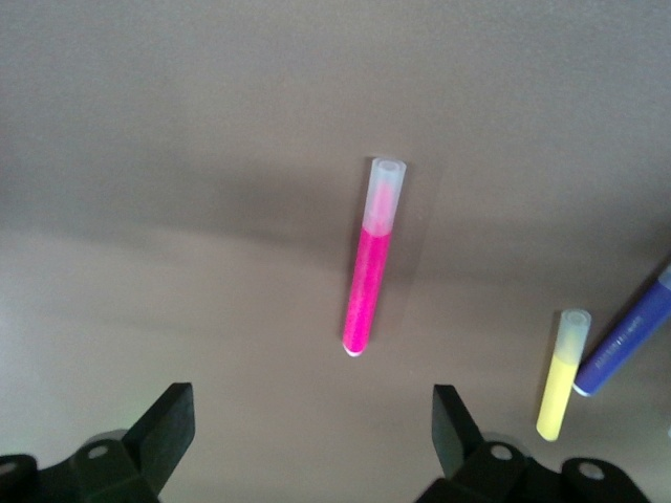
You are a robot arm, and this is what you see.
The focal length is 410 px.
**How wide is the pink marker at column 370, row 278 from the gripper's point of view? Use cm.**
That'd be about 1.6 centimetres.

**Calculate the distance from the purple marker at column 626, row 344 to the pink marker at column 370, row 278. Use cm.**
It's about 15.8 centimetres.

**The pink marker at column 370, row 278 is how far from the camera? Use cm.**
Looks like 22.3 centimetres.

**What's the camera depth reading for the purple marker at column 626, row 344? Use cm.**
23.7 centimetres.

